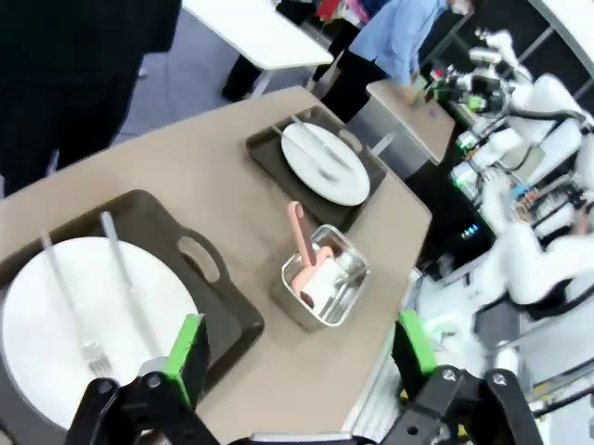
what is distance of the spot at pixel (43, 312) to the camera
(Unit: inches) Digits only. 12.7
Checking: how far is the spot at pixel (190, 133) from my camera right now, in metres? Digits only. 0.639
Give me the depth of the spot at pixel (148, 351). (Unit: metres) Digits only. 0.379
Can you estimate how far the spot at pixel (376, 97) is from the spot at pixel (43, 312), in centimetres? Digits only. 185.7
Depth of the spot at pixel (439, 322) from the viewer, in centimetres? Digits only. 90.5
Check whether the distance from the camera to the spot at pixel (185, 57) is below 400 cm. yes
